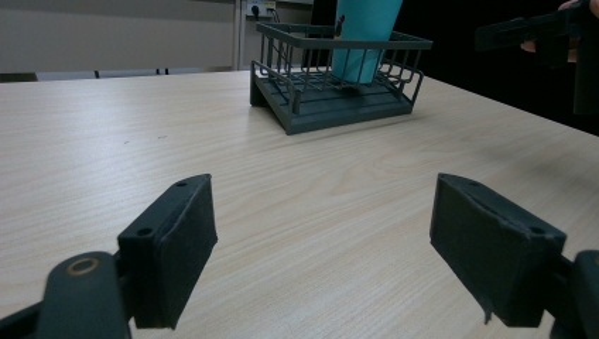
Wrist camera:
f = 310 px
**Find the depth of the distant basket at (317, 122). (in cm) Digits only.**
36.2

**Find the depth of point (420, 297). (in cm) Digits only.**
18.5

**Find the depth of point (458, 156). (in cm) Digits only.**
36.4

**Find the depth of point (325, 246). (in cm) Digits only.**
21.0

**Find the depth of point (218, 225). (in cm) Digits only.**
21.4

